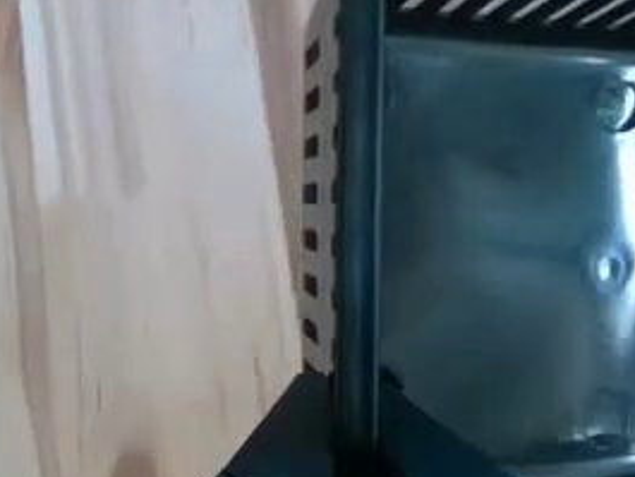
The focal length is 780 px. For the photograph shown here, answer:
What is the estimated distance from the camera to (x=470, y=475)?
0.243 ft

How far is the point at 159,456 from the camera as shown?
10.19 inches

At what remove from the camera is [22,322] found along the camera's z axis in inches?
10.52

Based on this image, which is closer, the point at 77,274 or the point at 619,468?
the point at 619,468

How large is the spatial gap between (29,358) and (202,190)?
8.6cm

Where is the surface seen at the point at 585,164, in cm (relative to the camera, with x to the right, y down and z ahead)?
(6.7, -1.9, 20.2)

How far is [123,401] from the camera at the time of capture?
0.862 feet

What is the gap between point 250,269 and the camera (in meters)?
0.278

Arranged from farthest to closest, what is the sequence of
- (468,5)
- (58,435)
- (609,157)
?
(58,435) > (609,157) > (468,5)

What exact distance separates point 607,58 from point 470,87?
0.129ft

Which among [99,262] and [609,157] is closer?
[609,157]

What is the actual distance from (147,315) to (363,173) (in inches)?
7.69

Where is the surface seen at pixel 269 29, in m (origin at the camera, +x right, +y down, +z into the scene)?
(-0.019, -0.081, 0.305)

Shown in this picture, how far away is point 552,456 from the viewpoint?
0.193 m

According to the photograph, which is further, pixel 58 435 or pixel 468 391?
pixel 58 435

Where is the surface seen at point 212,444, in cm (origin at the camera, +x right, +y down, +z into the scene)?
(-3.6, 7.1, 26.1)

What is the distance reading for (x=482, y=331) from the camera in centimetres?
18.7

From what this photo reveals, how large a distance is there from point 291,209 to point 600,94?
12.0 cm

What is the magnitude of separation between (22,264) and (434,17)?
0.564 ft

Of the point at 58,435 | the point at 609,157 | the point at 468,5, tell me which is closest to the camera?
the point at 468,5

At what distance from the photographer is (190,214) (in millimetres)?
282

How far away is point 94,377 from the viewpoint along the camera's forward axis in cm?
26.5

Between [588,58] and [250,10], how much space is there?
148mm
